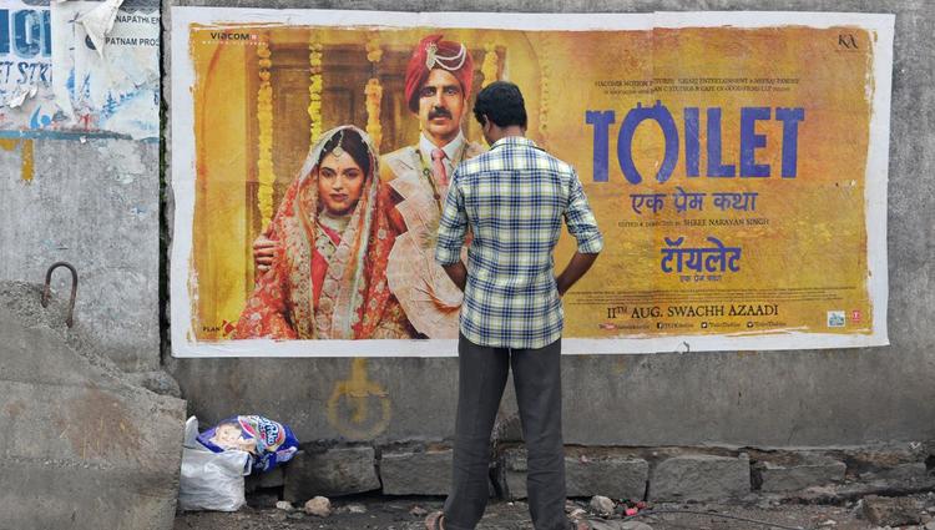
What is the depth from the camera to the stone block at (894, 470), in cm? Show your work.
Opposite edges: (860, 474), (927, 471)
Real size across the view ≈ 33.4 cm
Size in pixels = √((927 - 860)² + (474 - 471)²) = 67 px
Focal length ≈ 1080 px
Distance from the camera = focal length · real size / size in pixels = 1080 · 33.4 / 67 = 538.4 cm
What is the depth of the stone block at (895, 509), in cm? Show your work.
Opposite edges: (860, 510), (922, 512)
Real size across the view ≈ 28.3 cm
Size in pixels = √((922 - 860)² + (512 - 510)²) = 62 px
Distance from the camera = focal length · real size / size in pixels = 1080 · 28.3 / 62 = 493.0 cm
